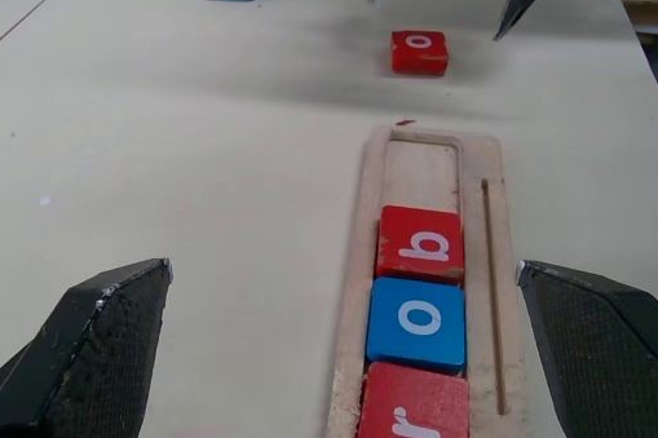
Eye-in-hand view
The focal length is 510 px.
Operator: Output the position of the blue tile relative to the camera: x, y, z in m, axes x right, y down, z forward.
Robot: (0.038, 0.024, 0.163)
